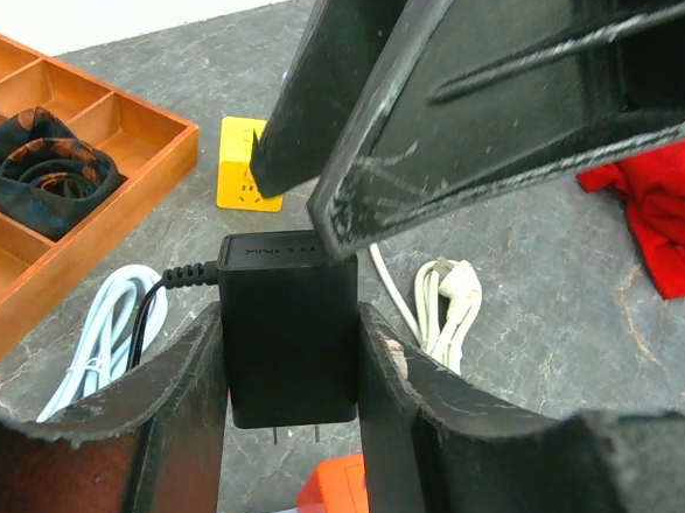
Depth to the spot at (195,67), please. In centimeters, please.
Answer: 58.4 cm
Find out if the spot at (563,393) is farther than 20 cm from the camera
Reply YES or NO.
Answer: YES
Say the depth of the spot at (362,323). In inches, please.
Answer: 5.0 in
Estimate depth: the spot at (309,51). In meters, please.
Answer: 0.150 m
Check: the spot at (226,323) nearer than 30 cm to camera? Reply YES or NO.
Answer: YES
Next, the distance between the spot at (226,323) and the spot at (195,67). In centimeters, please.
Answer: 53.8 cm
